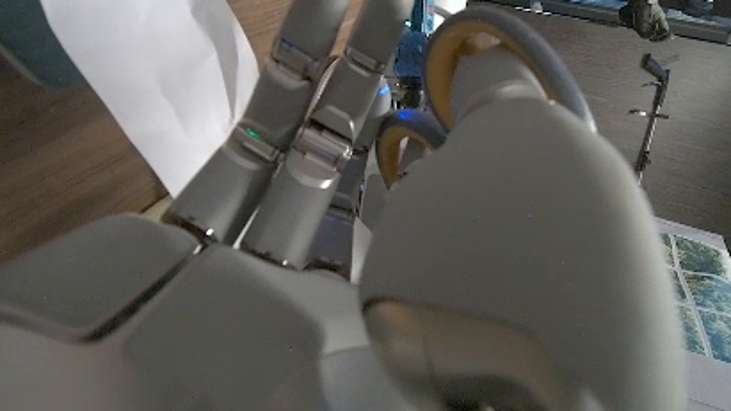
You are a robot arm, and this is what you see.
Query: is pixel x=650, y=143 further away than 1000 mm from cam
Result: yes
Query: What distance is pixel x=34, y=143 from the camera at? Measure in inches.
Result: about 9.6 in
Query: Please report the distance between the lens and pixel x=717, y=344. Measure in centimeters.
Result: about 72.2 cm
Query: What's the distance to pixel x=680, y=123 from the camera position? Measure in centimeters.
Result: about 173.1 cm
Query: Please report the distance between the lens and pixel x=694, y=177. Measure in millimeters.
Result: about 1759 mm
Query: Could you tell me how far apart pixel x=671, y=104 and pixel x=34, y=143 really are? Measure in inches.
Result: about 87.6 in
